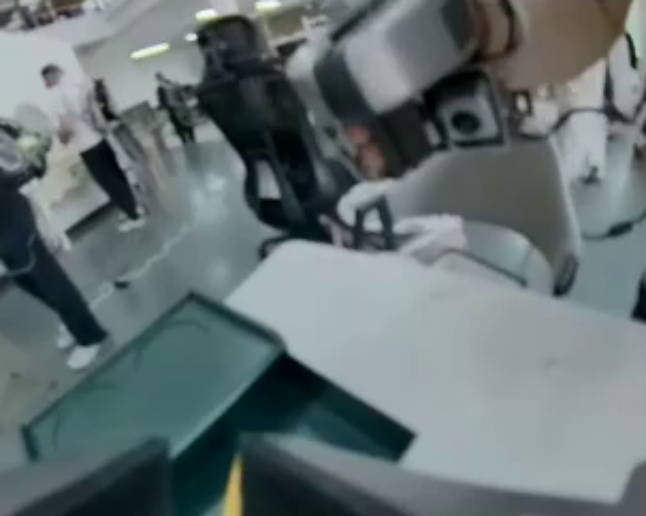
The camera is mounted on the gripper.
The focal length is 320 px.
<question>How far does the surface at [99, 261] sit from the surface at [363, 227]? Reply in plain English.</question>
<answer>The direct distance between the surface at [363, 227] and the surface at [99, 261] works out to 2.41 m.</answer>
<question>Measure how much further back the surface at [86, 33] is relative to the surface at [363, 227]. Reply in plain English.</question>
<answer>The depth of the surface at [86, 33] minus the depth of the surface at [363, 227] comes out to 2.85 m.</answer>
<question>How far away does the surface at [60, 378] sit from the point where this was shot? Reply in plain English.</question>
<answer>The scene depth at the surface at [60, 378] is 1.26 m.</answer>
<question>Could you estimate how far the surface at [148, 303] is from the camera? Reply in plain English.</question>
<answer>The distance between the lens and the surface at [148, 303] is 1.72 m.</answer>
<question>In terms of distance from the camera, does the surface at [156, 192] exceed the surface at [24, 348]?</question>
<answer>Yes</answer>
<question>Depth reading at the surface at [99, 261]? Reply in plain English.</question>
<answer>The camera is separated from the surface at [99, 261] by 2.28 m.</answer>
